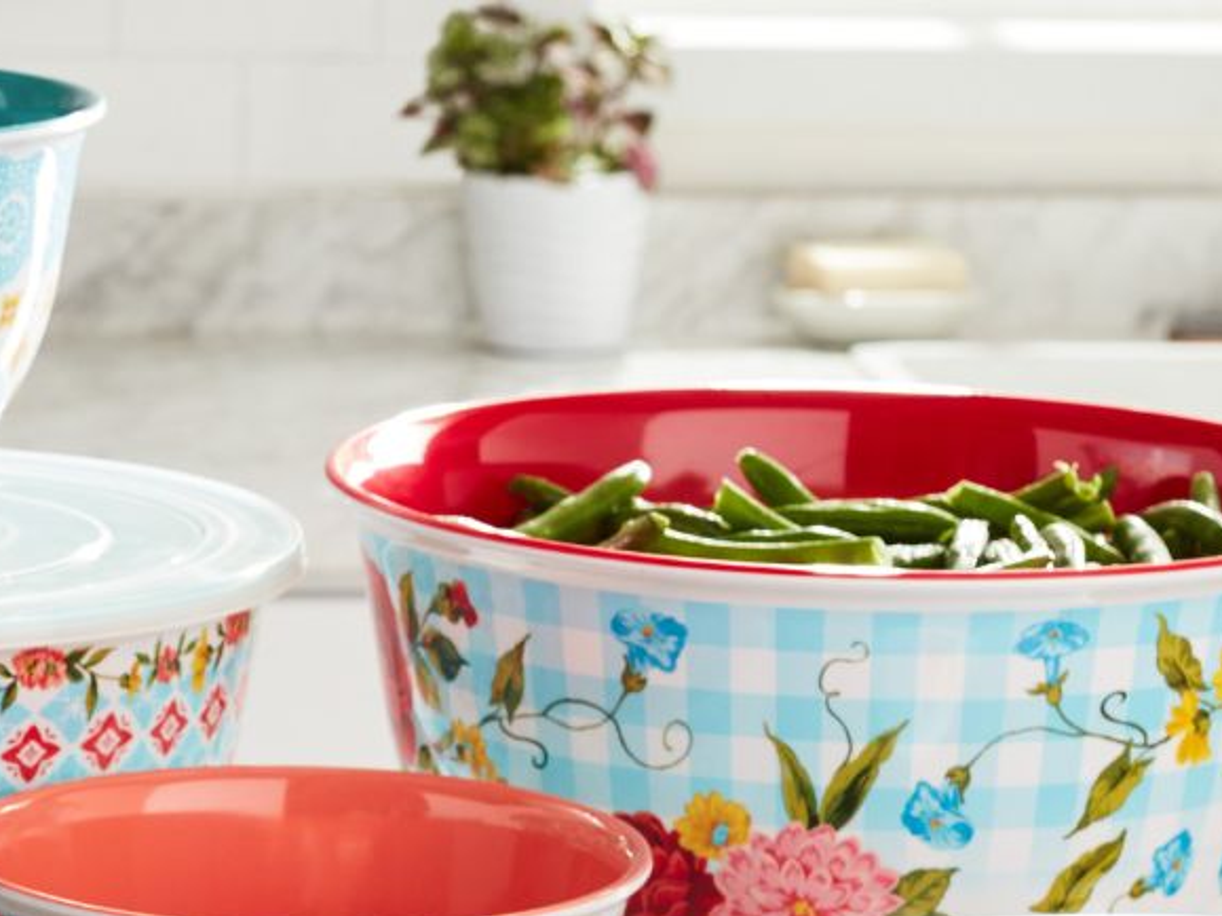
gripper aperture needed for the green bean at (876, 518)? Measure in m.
Just about 0.01 metres.

